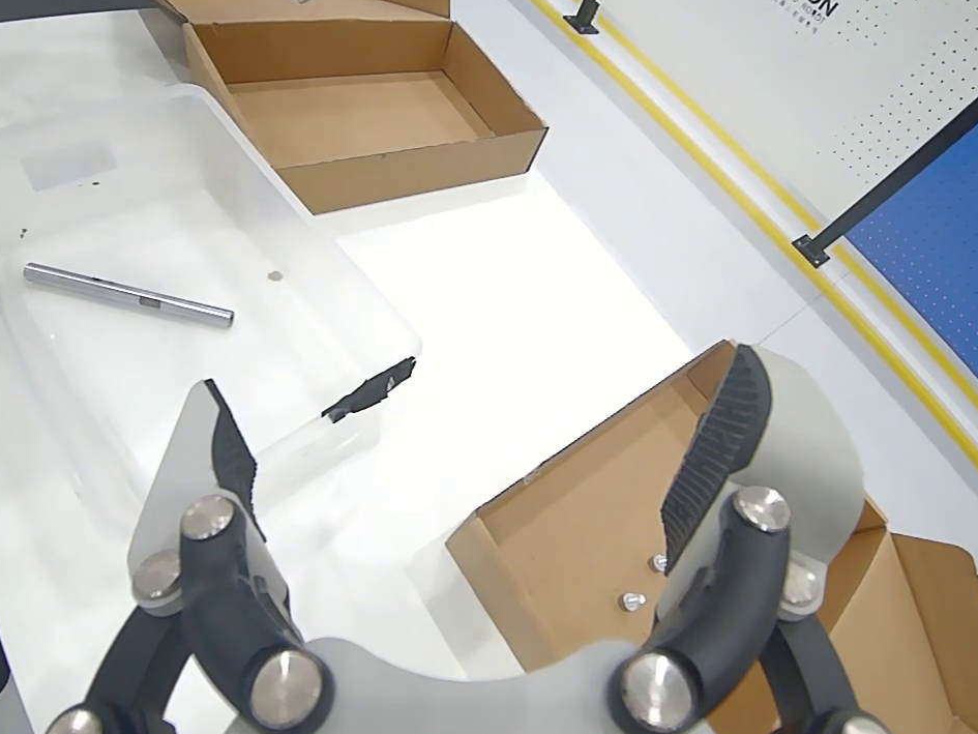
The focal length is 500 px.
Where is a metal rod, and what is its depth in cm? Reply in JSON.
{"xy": [62, 281], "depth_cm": 36.2}
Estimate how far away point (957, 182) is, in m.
1.444
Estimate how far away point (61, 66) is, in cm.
48.1
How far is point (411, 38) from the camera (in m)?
0.621
